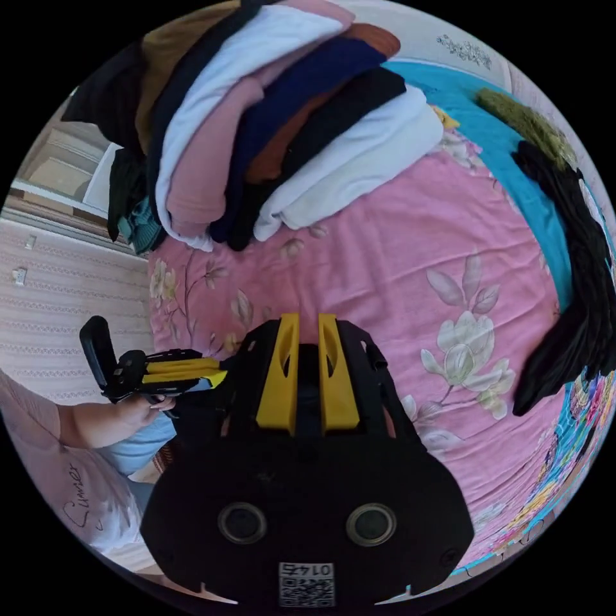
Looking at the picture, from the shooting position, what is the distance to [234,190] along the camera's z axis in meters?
0.147

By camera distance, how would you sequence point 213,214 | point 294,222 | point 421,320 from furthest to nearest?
point 294,222 > point 421,320 > point 213,214

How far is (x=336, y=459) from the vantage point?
0.043 m

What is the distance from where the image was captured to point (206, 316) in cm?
27.7

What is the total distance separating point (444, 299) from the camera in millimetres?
171

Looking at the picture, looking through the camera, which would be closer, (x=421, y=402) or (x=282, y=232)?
(x=421, y=402)

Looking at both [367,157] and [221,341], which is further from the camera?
[221,341]

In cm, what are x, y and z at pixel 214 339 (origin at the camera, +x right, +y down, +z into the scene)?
(-15.1, 4.1, 26.8)

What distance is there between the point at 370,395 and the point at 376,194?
24.8 centimetres

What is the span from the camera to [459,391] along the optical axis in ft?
0.519

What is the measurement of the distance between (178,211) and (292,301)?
169 millimetres

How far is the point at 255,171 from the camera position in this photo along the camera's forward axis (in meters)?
0.144

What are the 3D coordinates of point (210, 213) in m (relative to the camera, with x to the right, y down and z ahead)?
(-0.095, -0.100, 0.146)

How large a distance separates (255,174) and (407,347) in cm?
25.1

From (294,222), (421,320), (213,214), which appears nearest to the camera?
(213,214)

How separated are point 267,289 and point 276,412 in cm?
20.2

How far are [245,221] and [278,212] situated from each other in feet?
0.169

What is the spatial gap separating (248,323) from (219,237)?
13.6 centimetres

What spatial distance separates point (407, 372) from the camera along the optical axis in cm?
18.3

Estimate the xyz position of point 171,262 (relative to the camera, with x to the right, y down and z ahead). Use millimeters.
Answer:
(-306, -116, 327)

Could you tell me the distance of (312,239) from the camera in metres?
0.229

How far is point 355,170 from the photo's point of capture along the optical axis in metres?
0.171

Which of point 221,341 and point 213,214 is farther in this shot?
point 221,341
